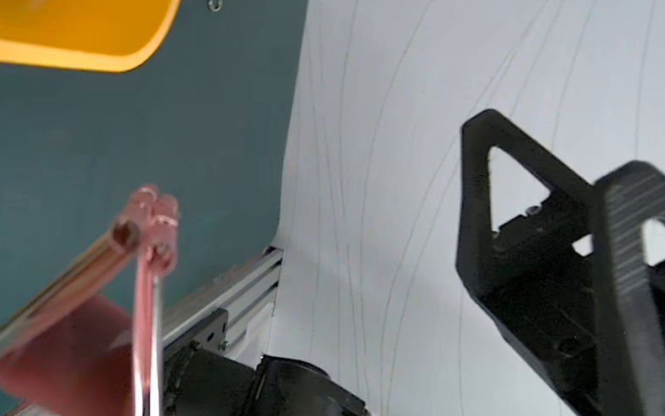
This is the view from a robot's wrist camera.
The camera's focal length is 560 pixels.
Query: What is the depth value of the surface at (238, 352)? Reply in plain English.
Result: The camera is 0.64 metres from the surface at (238, 352).
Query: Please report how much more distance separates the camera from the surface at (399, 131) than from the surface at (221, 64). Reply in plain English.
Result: Close to 0.26 metres.
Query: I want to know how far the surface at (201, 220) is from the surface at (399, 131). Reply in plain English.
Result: They're about 0.31 metres apart.
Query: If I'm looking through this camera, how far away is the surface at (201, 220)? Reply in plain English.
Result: Maybe 0.46 metres.
